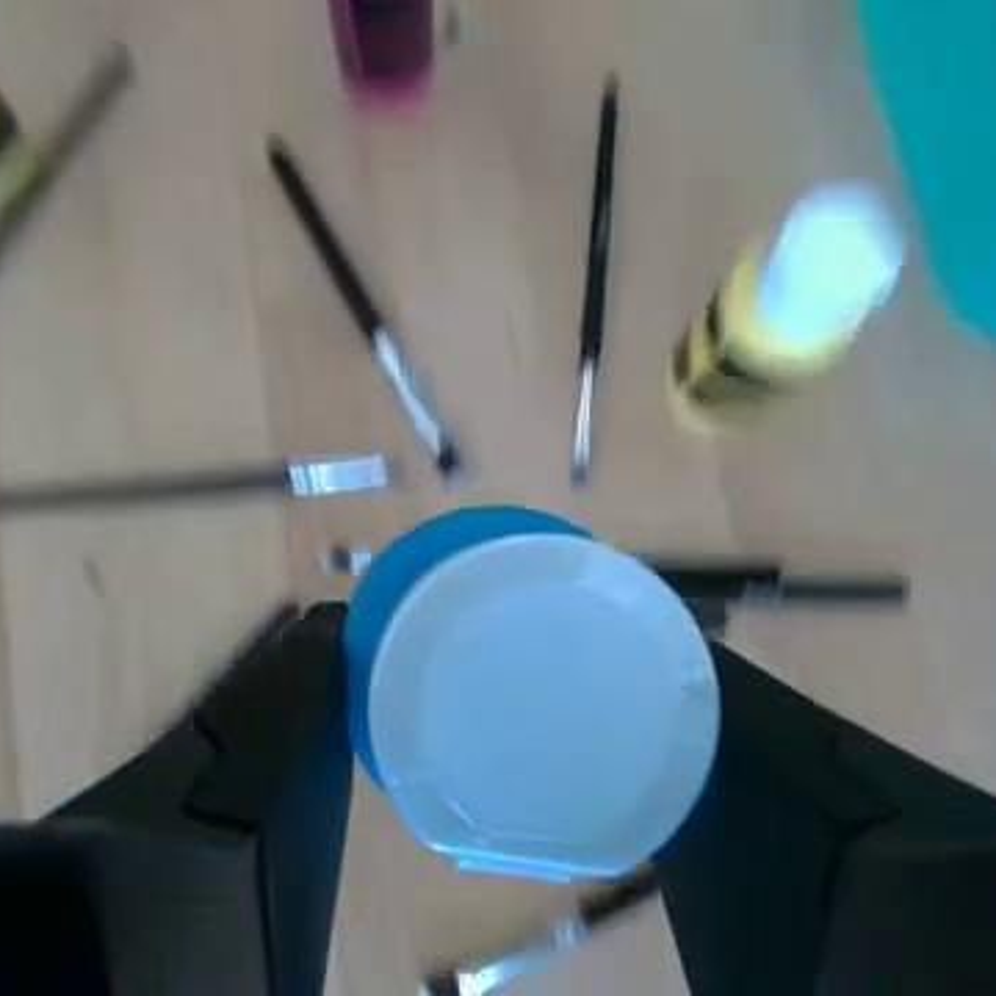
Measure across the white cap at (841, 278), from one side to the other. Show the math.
True size ≈ 2.7 cm
Opposite edges: (786, 223), (872, 309)
Size in pixels = √((872 - 786)² + (309 - 223)²) = 122 px
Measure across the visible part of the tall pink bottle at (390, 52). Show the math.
True size ≈ 3.1 cm
Opposite edges: (338, 52), (432, 52)
Size in pixels = 432 - 338 = 94 px
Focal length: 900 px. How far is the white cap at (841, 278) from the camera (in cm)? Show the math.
Depth = focal length × true size / size in pixels = 900 × 2.7 / 122 = 19.9 cm
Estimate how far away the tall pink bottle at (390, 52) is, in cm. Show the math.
Depth = focal length × true size / size in pixels = 900 × 3.1 / 94 = 29.7 cm
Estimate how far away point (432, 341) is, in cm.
30.1
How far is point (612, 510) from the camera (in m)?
0.29
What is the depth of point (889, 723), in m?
0.27
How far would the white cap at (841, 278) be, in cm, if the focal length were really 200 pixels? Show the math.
Depth = focal length × true size / size in pixels = 200 × 2.7 / 122 = 4.4 cm
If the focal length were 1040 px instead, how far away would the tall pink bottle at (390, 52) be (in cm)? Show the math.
Depth = focal length × true size / size in pixels = 1040 × 3.1 / 94 = 34.3 cm
